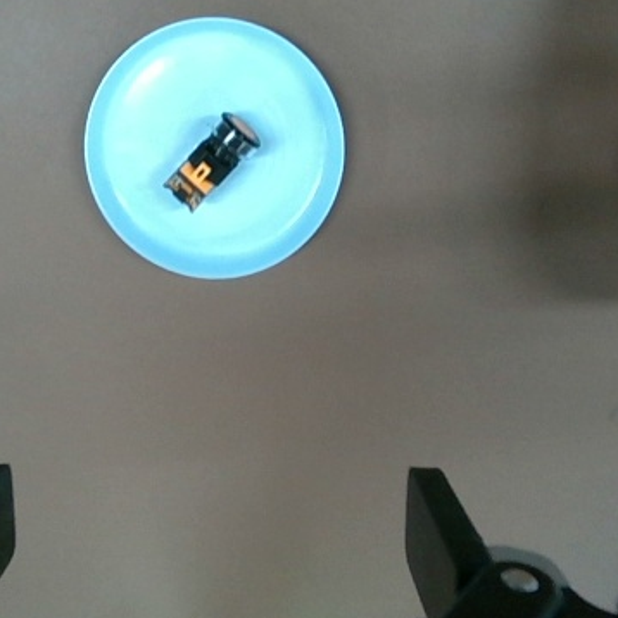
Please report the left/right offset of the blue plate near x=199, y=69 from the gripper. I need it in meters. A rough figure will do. 0.03 to the left
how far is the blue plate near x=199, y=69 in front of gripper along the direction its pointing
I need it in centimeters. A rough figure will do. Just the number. 33
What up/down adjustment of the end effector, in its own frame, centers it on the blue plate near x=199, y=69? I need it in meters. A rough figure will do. 0.16 up
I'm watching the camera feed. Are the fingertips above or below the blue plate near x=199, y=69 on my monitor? below
